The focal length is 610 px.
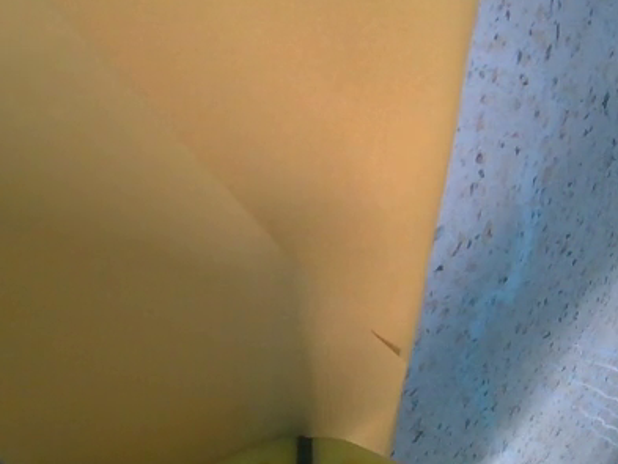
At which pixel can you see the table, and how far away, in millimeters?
(610, 153), 161 millimeters

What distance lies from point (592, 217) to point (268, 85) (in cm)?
13.4

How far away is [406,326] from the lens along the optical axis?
10.5cm

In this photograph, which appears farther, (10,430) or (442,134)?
(442,134)

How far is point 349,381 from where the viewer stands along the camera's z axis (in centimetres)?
9.7

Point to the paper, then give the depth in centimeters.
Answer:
(107, 184), 5.4 centimeters

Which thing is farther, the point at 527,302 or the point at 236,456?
the point at 527,302

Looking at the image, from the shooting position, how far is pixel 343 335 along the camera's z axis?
91mm

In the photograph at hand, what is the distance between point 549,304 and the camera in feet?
0.55

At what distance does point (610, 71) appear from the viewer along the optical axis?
0.14 meters

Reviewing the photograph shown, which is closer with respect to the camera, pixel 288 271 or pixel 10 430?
pixel 10 430

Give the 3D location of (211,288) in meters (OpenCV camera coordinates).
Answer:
(-0.011, 0.006, 0.068)

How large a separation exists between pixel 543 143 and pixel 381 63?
63 millimetres

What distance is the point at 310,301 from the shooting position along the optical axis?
8.2cm

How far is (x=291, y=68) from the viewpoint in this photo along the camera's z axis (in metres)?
0.07

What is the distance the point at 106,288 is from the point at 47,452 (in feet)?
0.06

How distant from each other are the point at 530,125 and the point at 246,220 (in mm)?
72

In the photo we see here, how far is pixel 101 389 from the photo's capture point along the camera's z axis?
0.06 m

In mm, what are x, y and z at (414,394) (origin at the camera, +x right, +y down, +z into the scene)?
(21, 32, 121)
